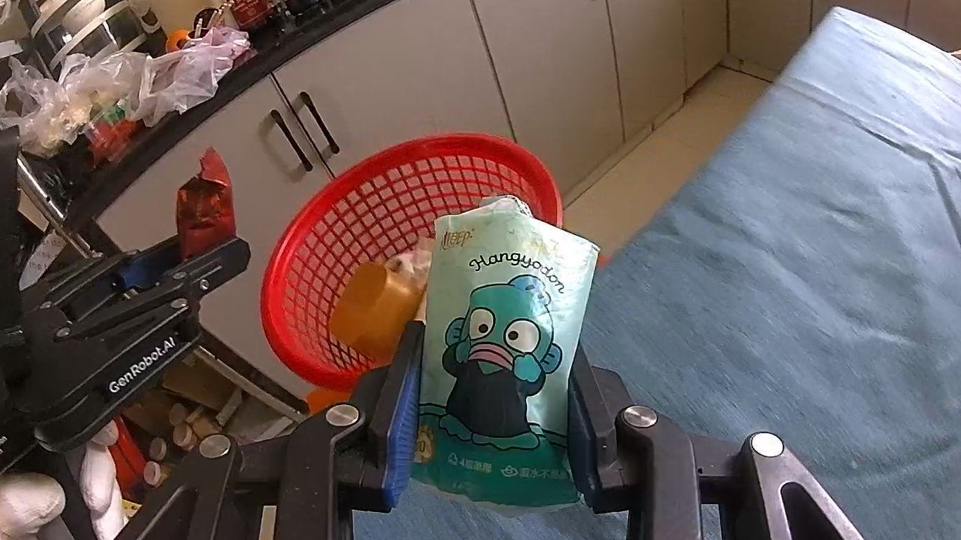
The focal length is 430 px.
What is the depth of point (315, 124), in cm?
68.2
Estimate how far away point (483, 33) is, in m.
0.81
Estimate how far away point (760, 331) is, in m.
0.16
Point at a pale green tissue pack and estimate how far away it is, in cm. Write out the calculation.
Position in the image: (511, 280)
Endpoints: (424, 344), (573, 357)
Apparent size = sqrt((573 - 424)**2 + (357 - 344)**2) = 150 px
Actual size ~ 3.7 cm
Depth = focal length * actual size / apparent size = 430 * 3.7 / 150 = 10.6 cm
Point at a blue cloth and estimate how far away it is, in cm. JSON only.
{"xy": [846, 286], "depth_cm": 15.7}
